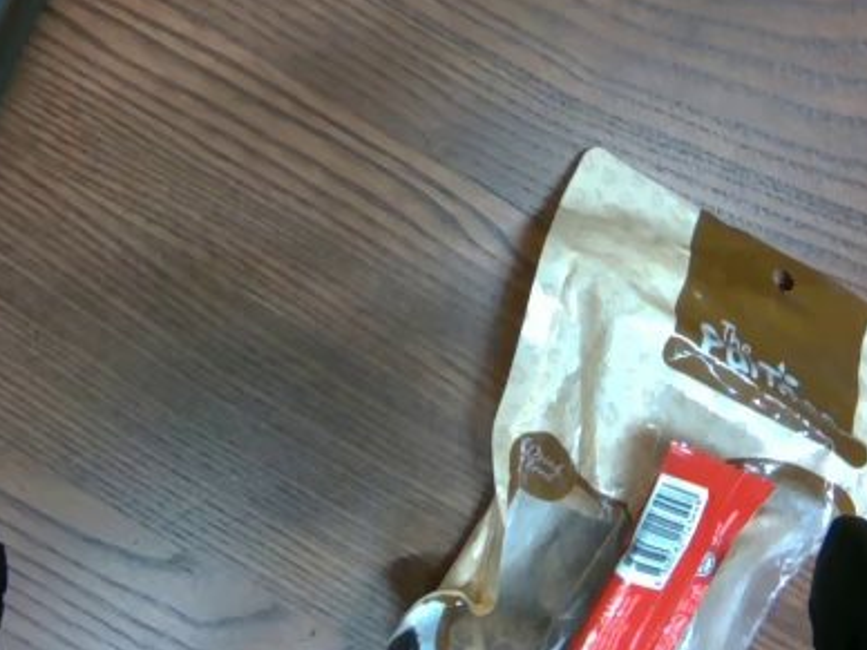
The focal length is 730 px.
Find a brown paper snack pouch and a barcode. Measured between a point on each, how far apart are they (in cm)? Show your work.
Brown paper snack pouch: at (696, 345), depth ~ 21.2 cm
Barcode: at (678, 501), depth ~ 20.3 cm
Offset in the image plane ~ 4.4 cm
Depth offset = 21.2 - 20.3 = 0.9 cm
Straight-line distance = sqrt(offset in the image plane**2 + depth offset**2) = sqrt(4.4**2 + 0.9**2) = 4.5 cm
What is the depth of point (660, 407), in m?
0.215
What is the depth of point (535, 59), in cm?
24.0
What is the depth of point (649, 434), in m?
0.217
